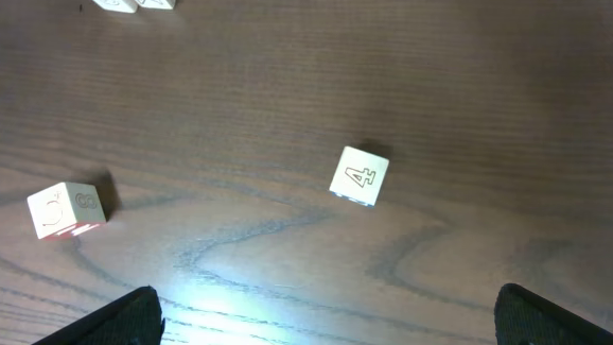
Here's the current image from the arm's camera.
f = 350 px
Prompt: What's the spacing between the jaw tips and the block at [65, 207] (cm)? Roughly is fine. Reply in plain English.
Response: The gap is 22 cm.

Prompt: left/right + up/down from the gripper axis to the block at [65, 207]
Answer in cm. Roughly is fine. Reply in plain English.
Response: It's 17 cm left and 4 cm down.

